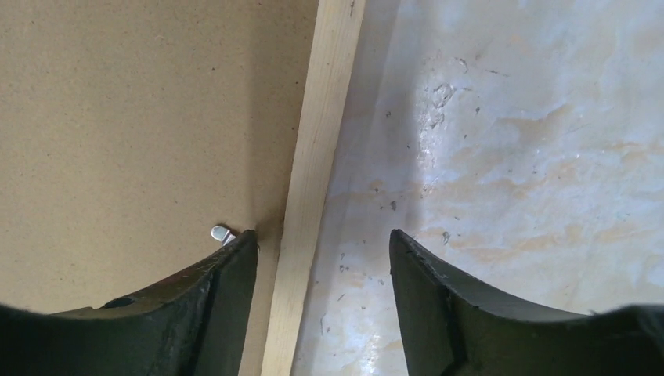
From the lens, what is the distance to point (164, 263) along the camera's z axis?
0.171 metres

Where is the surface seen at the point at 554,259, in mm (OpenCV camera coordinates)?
(106, 33, 160)

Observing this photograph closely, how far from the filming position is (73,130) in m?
0.146

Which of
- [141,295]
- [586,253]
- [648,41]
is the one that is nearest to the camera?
[141,295]

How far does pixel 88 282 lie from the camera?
179 mm

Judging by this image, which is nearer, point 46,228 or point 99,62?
point 99,62

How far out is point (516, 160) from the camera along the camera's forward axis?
5.65 inches

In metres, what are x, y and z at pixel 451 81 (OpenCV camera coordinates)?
(0.047, -0.043, 0.133)

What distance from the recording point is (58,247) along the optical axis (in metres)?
0.171

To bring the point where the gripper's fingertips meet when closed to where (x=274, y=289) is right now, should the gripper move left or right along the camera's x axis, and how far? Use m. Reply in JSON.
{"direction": "left", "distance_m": 0.026}

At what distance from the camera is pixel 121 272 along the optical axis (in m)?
0.175

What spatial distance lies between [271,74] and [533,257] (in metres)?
0.146

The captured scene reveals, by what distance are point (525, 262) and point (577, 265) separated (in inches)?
0.99

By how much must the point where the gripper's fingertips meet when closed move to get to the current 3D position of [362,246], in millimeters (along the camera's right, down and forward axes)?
(19, 6, 14)

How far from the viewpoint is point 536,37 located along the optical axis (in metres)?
0.125

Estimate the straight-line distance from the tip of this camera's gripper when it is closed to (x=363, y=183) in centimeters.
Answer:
2.9

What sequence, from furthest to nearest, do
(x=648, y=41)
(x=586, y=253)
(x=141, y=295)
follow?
(x=586, y=253), (x=648, y=41), (x=141, y=295)

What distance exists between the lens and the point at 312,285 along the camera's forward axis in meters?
0.173

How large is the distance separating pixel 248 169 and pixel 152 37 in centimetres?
6.4

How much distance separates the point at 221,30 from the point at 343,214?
9.1 cm

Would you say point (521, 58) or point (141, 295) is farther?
point (521, 58)

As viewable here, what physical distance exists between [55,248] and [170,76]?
0.113m

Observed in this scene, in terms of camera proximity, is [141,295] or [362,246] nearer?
[141,295]

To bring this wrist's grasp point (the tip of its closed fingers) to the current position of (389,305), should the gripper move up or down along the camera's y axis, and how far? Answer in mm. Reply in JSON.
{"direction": "down", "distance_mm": 39}

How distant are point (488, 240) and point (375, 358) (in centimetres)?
9.1

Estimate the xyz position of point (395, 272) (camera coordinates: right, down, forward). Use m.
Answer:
(0.026, 0.033, 0.137)

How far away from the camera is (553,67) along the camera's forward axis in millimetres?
129
